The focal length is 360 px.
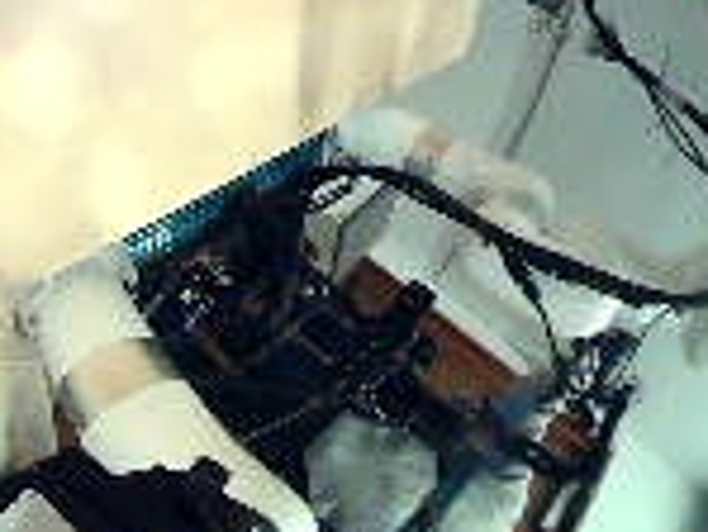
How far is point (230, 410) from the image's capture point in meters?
0.69

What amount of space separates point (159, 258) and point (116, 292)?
141mm

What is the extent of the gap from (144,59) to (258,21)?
4.06 inches

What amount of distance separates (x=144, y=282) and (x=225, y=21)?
0.35 m

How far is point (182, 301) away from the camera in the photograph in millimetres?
618

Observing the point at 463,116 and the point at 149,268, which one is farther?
the point at 463,116

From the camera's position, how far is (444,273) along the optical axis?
177.6 cm

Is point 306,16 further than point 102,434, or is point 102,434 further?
point 306,16

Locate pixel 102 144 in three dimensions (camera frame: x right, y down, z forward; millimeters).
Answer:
(-166, -75, 191)

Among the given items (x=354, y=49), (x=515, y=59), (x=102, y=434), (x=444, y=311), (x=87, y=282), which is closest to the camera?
(x=102, y=434)

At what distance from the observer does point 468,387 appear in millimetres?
1642

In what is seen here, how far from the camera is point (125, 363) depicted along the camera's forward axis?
0.23 m

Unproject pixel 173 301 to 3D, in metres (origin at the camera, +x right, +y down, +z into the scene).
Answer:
(-0.312, 0.078, 0.603)

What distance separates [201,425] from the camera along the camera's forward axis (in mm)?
236

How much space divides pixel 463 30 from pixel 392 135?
1.123 feet

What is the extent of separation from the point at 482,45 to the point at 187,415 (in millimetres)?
1264

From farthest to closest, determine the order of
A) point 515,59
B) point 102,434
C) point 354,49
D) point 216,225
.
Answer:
point 515,59 > point 216,225 > point 354,49 > point 102,434

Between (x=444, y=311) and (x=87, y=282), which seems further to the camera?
(x=444, y=311)

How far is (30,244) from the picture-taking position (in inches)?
7.59

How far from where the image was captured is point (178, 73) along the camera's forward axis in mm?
203

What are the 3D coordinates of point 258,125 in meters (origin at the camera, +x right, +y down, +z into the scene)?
(-0.086, -0.131, 0.314)

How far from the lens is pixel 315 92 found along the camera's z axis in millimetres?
356

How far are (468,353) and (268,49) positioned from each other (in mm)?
1661
